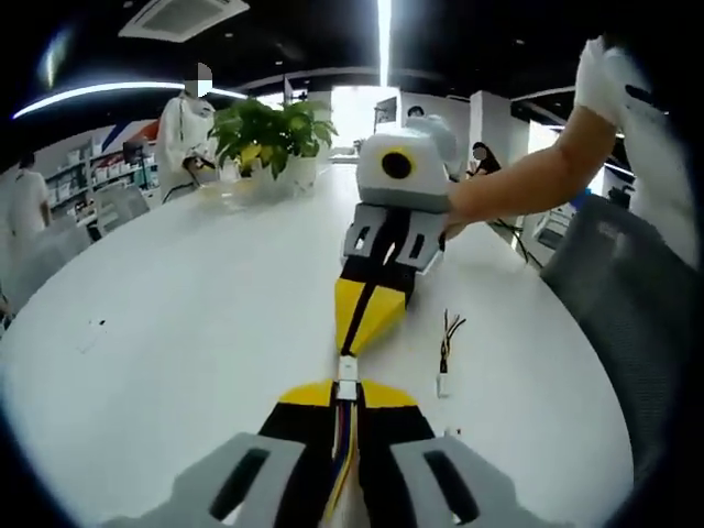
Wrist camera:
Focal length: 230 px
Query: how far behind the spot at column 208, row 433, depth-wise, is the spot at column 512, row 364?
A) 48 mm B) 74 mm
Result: A
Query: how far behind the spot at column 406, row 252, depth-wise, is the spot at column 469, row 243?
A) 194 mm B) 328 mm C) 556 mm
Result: A
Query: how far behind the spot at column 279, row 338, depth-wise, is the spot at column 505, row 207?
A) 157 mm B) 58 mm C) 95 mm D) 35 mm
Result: B
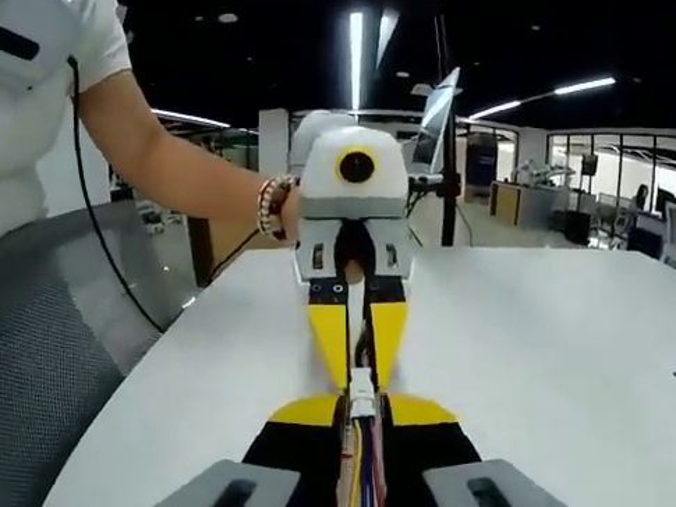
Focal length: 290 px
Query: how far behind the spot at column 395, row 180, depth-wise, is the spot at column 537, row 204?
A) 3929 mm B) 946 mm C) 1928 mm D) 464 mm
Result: A
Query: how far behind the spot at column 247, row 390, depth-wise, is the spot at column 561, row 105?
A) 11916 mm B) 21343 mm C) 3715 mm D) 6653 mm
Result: C
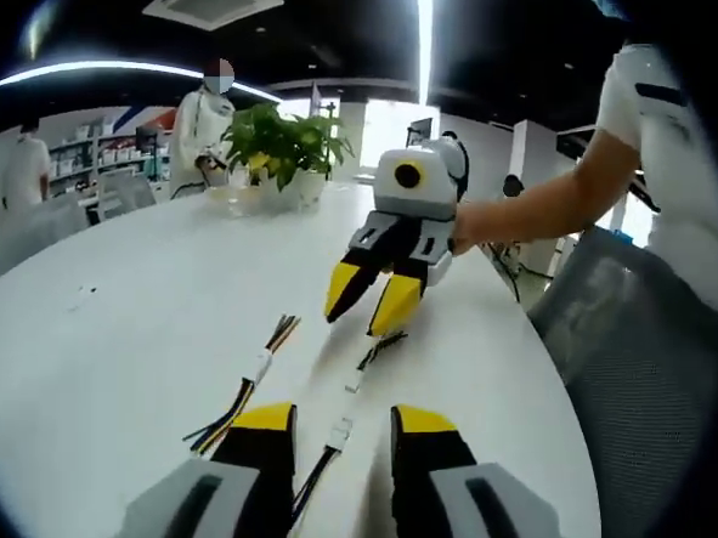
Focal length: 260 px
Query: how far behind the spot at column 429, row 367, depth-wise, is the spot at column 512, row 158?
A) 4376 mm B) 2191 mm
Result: A
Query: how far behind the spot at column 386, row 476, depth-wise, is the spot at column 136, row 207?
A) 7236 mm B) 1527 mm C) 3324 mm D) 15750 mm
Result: B
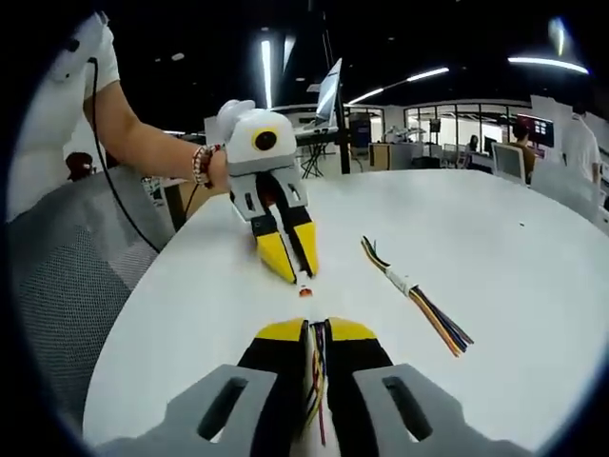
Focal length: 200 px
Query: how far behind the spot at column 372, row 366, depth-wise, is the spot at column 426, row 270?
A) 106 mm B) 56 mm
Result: A
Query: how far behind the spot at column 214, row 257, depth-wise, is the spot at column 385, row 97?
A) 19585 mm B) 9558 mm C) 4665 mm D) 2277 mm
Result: C
